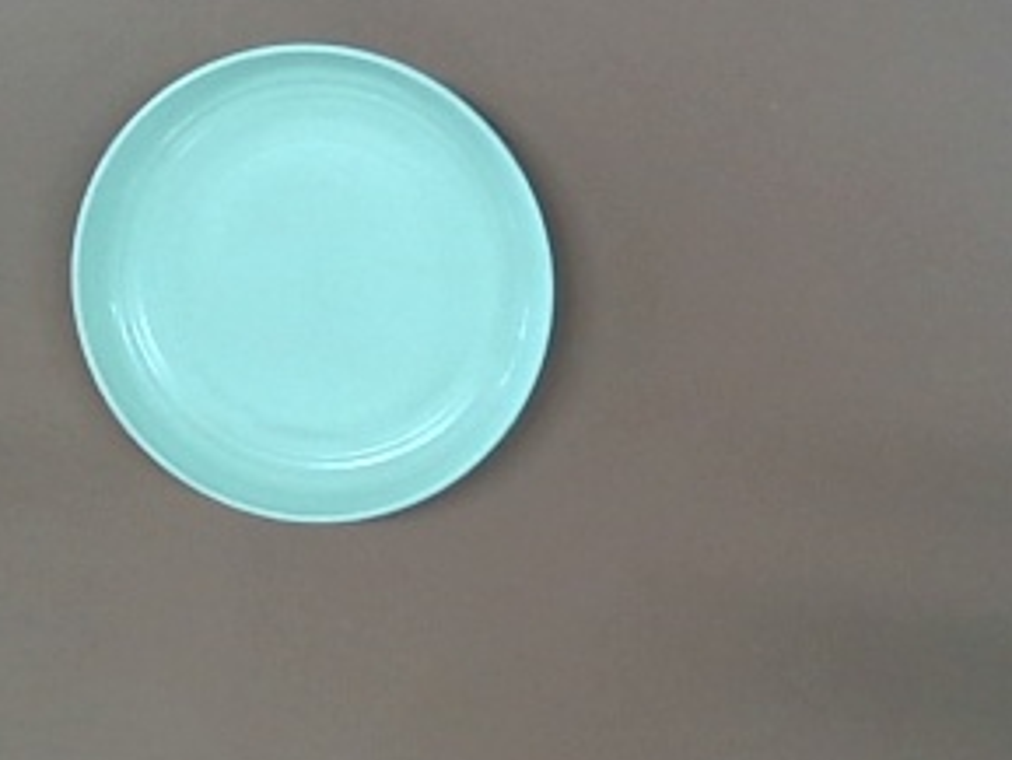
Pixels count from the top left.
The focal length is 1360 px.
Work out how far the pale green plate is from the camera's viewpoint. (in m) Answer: ~0.571 metres.
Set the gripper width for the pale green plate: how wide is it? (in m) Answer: ~0.198 metres.
